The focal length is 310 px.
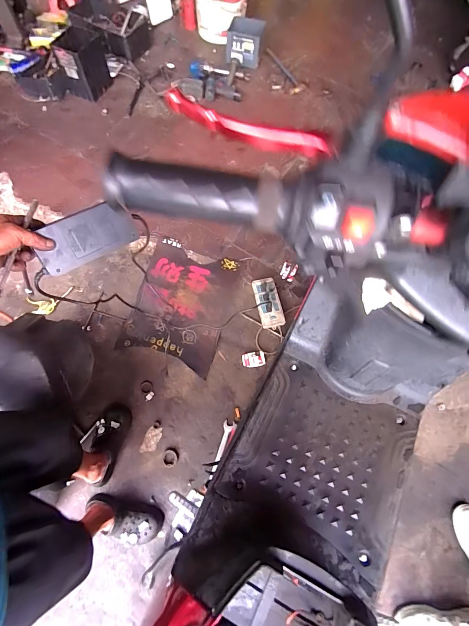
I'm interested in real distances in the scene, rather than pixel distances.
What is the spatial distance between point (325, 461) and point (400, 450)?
0.18 m

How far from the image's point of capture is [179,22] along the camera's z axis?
6.277 feet

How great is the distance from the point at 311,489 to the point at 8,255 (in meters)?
0.75

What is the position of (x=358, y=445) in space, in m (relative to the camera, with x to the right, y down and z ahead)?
(0.291, 0.312, 0.751)

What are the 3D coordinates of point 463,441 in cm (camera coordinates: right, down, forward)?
(80.0, 45.0, 112.1)

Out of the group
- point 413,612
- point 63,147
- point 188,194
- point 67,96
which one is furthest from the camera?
point 67,96

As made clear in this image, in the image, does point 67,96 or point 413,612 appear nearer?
point 413,612

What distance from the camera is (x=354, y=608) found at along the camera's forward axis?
0.49 m

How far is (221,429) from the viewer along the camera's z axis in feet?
3.64

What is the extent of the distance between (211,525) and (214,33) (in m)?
2.39

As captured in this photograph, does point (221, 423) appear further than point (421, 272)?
Yes

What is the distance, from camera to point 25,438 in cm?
58.0

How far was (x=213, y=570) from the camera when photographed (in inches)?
21.29

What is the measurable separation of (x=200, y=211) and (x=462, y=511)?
52.54 inches

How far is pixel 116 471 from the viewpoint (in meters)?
1.03

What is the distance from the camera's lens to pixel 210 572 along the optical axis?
1.766ft

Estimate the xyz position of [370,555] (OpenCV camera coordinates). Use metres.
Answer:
(0.289, 0.516, 0.680)

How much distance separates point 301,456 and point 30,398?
704 mm

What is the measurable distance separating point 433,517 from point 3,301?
5.669 ft

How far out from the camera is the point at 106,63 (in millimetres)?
1722

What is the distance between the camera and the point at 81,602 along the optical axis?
93.0 cm

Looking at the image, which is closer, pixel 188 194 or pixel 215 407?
pixel 188 194

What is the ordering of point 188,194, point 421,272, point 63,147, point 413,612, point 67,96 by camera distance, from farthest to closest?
point 67,96 > point 63,147 > point 413,612 > point 421,272 > point 188,194
